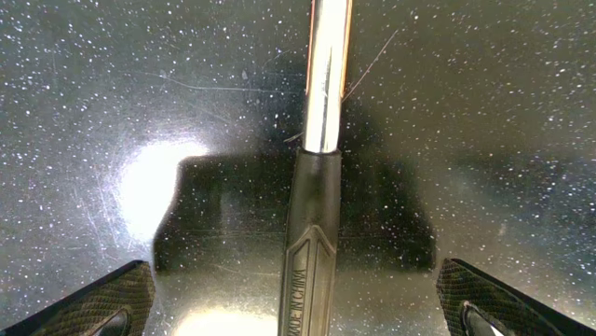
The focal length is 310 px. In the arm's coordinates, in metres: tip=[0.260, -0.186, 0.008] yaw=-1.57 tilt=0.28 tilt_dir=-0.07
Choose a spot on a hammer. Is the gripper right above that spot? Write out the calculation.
Hammer: pixel (315, 215)
Spot straight below the gripper: (297, 264)
Offset right in the image ≈ 0.005 m
Offset up in the image ≈ 0.021 m
Image right, in the arm's axes = (cos(yaw), sin(yaw)) = (cos(-1.57), sin(-1.57)) = (0.001, -1.000)
Image up, in the arm's axes = (-sin(yaw), cos(yaw)) = (1.000, 0.001)
Move = offset right × image right + offset up × image up = 0.005 × (0.001, -1.000) + 0.021 × (1.000, 0.001) = (0.021, -0.005) m
Target = tip + move = (0.260, -0.186) + (0.021, -0.005) = (0.281, -0.191) m
Distance to move = √(0.021² + (-0.005)²) = 0.022 m
Lined up (within 0.02 m)? 0.022 ≥ 0.02, so no
